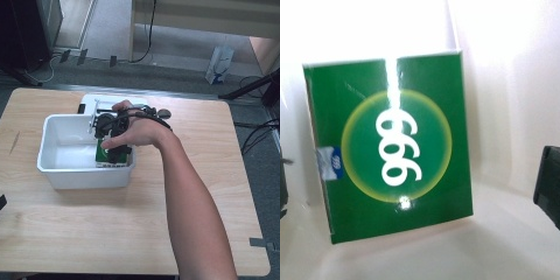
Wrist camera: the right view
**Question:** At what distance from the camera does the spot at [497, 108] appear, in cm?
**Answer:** Its depth is about 22.3cm.

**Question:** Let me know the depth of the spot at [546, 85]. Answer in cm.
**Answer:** I'd say 23.5cm.

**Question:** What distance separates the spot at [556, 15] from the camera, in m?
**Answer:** It's about 0.231m away.

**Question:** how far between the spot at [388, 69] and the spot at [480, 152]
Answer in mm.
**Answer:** About 128mm apart.

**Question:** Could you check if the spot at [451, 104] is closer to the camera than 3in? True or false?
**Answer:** false

